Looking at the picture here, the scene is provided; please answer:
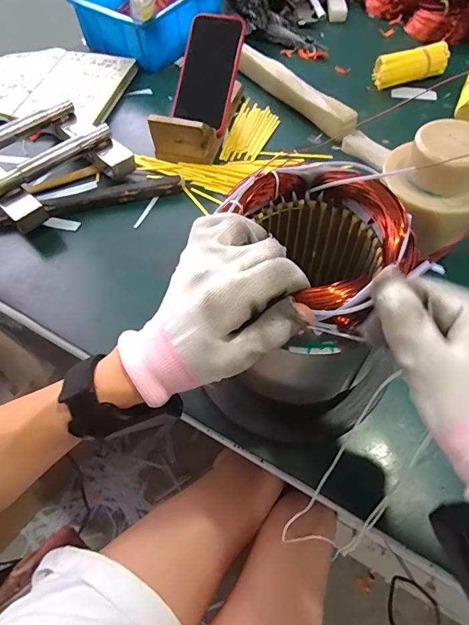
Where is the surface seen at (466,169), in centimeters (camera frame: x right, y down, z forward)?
(22.0, -13.6, 37.5)

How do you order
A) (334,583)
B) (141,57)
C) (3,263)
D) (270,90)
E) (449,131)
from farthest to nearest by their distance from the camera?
(334,583), (141,57), (270,90), (3,263), (449,131)

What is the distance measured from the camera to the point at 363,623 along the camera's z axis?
32.61 inches

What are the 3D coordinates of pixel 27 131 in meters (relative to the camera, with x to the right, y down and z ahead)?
(-0.288, -0.251, 0.550)

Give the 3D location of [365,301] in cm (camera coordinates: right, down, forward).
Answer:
(7.7, -0.7, 23.4)

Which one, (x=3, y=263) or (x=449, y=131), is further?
(x=3, y=263)

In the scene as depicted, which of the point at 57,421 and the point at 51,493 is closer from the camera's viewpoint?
the point at 57,421

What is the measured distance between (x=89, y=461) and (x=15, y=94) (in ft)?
2.70

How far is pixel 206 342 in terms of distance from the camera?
237 millimetres

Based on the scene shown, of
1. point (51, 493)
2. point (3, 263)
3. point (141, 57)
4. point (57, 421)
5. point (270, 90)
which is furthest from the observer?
point (51, 493)

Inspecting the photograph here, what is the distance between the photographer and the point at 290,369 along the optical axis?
0.32m

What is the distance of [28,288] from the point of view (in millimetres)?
470

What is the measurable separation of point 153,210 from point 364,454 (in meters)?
0.38

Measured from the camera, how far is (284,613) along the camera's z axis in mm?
465

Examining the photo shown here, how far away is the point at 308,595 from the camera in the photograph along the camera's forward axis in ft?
1.55

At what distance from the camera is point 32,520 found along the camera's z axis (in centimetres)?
97.4

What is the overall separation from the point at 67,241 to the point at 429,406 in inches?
18.19

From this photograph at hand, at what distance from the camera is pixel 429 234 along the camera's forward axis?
1.336ft

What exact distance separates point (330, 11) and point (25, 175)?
2.191ft

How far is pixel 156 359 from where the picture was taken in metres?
0.25

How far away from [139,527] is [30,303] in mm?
316

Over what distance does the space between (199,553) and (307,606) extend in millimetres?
140

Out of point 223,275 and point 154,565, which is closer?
point 223,275
